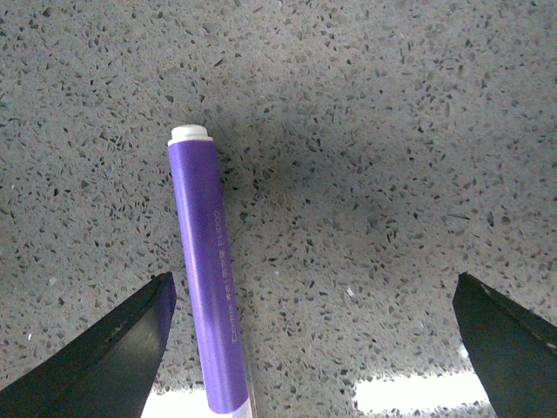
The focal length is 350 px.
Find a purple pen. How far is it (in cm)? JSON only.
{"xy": [192, 151], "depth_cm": 11.4}
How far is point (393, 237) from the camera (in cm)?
12.8
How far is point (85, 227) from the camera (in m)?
0.128
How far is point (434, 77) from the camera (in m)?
0.125
